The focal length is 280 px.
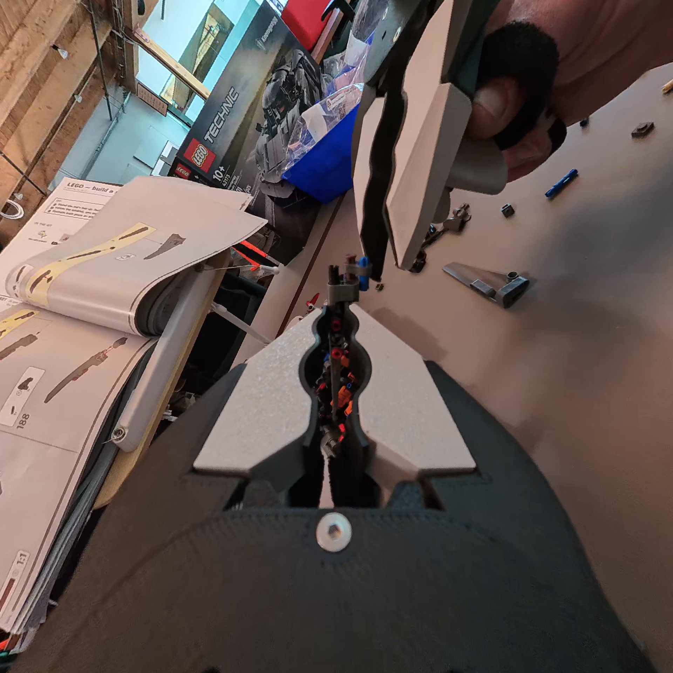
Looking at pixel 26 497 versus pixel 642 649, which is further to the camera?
pixel 26 497

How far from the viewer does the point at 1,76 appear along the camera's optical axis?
3.366 metres

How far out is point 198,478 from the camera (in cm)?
6.1

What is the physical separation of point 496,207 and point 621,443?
217mm

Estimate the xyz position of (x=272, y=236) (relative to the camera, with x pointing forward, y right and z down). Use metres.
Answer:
(0.571, -0.130, -0.203)

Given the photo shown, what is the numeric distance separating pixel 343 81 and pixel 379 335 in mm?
590

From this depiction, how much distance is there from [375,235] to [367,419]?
0.311 ft

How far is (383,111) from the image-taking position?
0.140 m

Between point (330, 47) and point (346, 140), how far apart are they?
2255 millimetres

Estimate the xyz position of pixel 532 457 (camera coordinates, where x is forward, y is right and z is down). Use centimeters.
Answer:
(17.4, 12.1, 7.5)

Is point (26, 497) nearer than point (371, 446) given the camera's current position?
No

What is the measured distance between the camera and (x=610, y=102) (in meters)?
0.227

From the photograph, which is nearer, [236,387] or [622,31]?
[236,387]

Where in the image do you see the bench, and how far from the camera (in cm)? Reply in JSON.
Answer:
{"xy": [546, 364], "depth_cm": 18.8}

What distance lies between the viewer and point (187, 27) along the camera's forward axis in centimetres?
492.3

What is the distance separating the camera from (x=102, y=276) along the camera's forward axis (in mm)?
288

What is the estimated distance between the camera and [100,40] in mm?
4376

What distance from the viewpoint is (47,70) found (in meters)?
4.066
